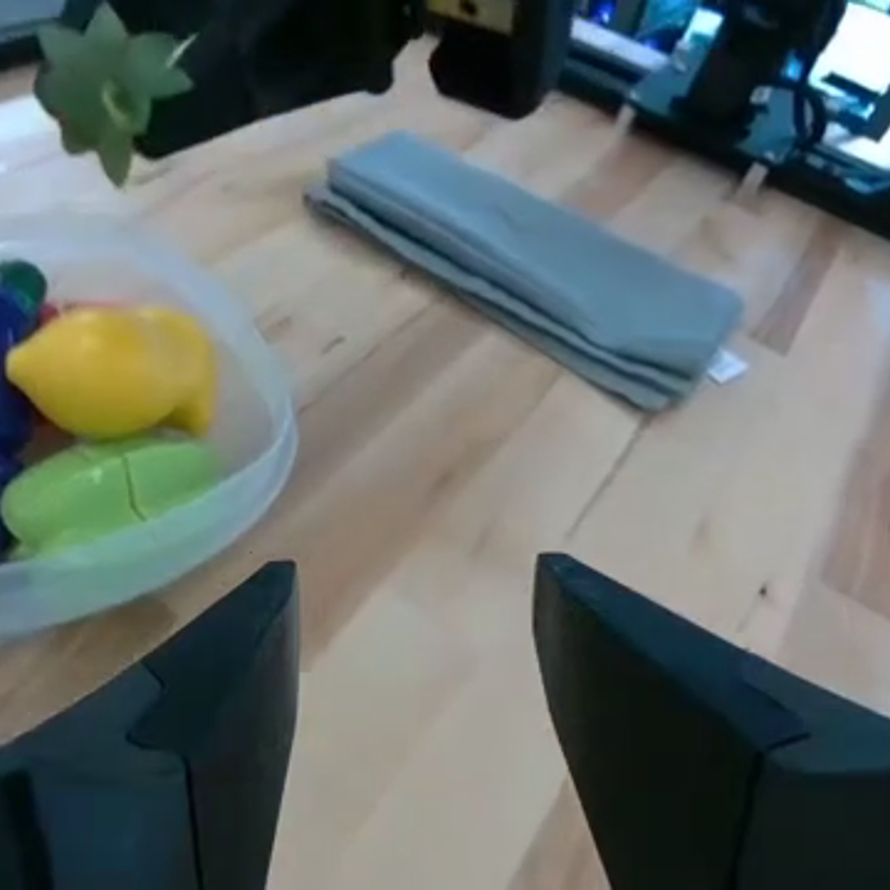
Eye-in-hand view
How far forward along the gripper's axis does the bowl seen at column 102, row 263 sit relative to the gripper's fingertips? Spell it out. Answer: Twenty-four centimetres.
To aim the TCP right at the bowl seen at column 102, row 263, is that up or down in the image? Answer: Up.
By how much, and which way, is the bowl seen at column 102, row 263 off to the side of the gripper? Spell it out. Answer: Eleven centimetres to the left.
